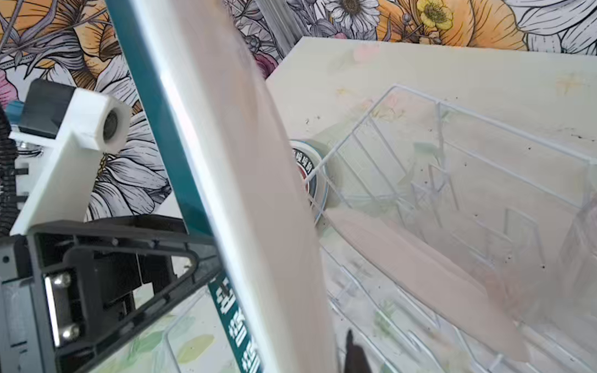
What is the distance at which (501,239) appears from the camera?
364 millimetres

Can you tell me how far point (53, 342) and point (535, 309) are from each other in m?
0.349

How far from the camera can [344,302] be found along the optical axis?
1.352 ft

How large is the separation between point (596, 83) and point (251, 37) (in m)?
0.621

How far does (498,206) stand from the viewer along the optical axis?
38.3 centimetres

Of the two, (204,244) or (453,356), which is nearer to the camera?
(204,244)

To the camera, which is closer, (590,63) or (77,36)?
(590,63)

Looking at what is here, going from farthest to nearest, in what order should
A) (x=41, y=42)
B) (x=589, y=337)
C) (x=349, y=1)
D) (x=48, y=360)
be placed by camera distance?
1. (x=349, y=1)
2. (x=41, y=42)
3. (x=589, y=337)
4. (x=48, y=360)

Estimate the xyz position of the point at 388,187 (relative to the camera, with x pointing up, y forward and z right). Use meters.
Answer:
(-0.001, 0.466, 0.118)

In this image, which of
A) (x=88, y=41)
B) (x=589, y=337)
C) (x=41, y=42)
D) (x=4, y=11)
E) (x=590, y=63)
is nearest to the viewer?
(x=589, y=337)

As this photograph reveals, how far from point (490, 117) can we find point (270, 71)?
534 mm

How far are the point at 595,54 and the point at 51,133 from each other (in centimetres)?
58.8

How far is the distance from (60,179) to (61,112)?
3.5 centimetres

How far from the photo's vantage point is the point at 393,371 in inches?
13.83

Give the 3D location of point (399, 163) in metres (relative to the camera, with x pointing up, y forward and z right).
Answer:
(0.027, 0.476, 0.136)

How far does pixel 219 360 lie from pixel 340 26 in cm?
58.3

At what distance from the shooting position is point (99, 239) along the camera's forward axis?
186 mm

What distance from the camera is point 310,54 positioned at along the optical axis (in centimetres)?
72.9

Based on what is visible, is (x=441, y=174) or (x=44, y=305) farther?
(x=441, y=174)

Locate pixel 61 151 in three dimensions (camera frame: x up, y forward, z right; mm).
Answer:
(19, 217, -129)

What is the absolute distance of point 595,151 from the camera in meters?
0.361

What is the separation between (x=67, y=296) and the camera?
17.9 cm

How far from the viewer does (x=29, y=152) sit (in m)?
0.222
